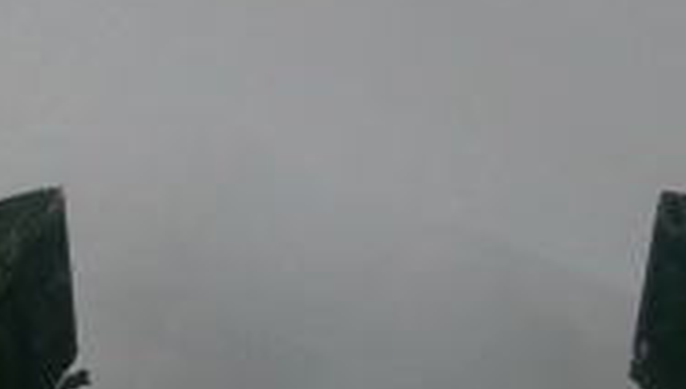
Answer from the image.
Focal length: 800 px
Tell me by how much the point at (108, 5) is farther from the camera than the point at (78, 262). Answer in cm. Use a full sentence. -> The offset in depth of the point at (108, 5) relative to the point at (78, 262) is 4.4 cm.
the depth at the point at (350, 5)? Answer in cm. Use a full sentence. -> The depth of the point at (350, 5) is 18.5 cm.
As seen in the photo, which lies farther from the camera: the point at (493, 247) or the point at (456, 12)? Use a full sentence. -> Of the two, the point at (493, 247) and the point at (456, 12), the farther is the point at (456, 12).
